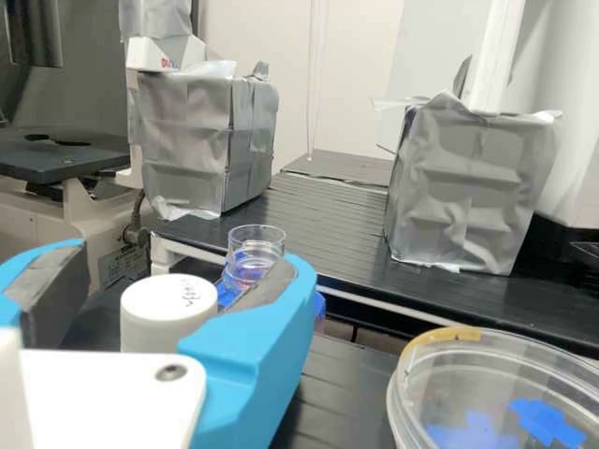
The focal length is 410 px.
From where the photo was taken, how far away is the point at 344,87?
41.85 inches

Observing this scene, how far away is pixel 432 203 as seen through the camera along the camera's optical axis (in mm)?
291

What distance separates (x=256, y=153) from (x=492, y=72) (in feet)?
0.681

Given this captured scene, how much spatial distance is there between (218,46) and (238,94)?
916 millimetres

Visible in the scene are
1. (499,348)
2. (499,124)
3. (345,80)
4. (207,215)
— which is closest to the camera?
(499,348)

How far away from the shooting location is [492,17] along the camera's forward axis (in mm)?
261

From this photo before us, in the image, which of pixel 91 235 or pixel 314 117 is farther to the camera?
pixel 91 235

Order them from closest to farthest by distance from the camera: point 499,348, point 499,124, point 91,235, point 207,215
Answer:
point 499,348 → point 499,124 → point 207,215 → point 91,235

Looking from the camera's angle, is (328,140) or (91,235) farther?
(328,140)

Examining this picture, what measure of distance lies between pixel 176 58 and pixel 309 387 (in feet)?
0.971

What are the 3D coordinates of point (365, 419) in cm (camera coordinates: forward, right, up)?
(15.9, 2.4, -7.6)

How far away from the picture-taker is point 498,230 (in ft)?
0.953

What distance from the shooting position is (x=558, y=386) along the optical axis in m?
0.170

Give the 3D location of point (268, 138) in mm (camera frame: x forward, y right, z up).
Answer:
(404, -35, 85)

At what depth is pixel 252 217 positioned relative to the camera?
361 mm

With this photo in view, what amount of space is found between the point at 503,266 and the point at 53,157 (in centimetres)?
39.5

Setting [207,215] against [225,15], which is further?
[225,15]

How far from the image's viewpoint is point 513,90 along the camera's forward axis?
343 millimetres

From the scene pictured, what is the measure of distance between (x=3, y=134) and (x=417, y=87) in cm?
46.5

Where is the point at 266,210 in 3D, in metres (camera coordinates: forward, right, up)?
(0.385, -0.035, 0.013)

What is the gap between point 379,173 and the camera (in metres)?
0.618

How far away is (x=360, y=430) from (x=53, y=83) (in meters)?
1.063

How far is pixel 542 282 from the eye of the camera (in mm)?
298
